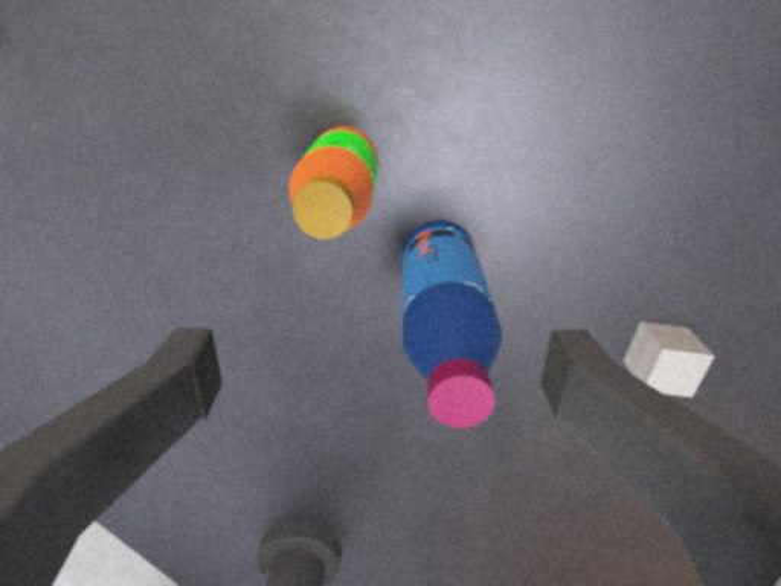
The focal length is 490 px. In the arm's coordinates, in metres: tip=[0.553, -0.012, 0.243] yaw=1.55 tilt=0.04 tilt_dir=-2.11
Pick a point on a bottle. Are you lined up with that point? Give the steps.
Bottle: pixel (334, 182)
Going straight down, the gripper lands at: (395, 168)
Error right in the picture ≈ -0.028 m
Error up in the picture ≈ 0.017 m (as if seen from straight overhead; perspective puts the point's pixel below the landing spot)
Picture right, in the arm's axes = (cos(yaw), sin(yaw)) = (cos(1.55), sin(1.55)) = (0.021, 1.000)
Picture up, in the arm's axes = (-sin(yaw), cos(yaw)) = (-1.000, 0.021)
Move = error right · picture right + error up · picture up = -0.028 · (0.021, 1.000) + 0.017 · (-1.000, 0.021) = (-0.018, -0.028) m
New position = tip + move = (0.553, -0.012) + (-0.018, -0.028) = (0.535, -0.040) m
Distance to move = √((-0.018)² + (-0.028)²) = 0.033 m
Lined up (within 0.02 m)? 0.033 ≥ 0.02, so no
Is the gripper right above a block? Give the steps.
Block: pixel (668, 357)
Going straight down, the gripper lands at: (395, 168)
Error right in the picture ≈ 0.206 m
Error up in the picture ≈ -0.128 m
Picture right, in the arm's axes = (cos(yaw), sin(yaw)) = (cos(1.55), sin(1.55)) = (0.021, 1.000)
Picture up, in the arm's axes = (-sin(yaw), cos(yaw)) = (-1.000, 0.021)
Move = error right · picture right + error up · picture up = 0.206 · (0.021, 1.000) + (-0.128) · (-1.000, 0.021) = (0.132, 0.203) m
New position = tip + move = (0.553, -0.012) + (0.132, 0.203) = (0.685, 0.191) m
Distance to move = √(0.132² + 0.203²) = 0.242 m
Lined up (within 0.02 m)? 0.242 ≥ 0.02, so no
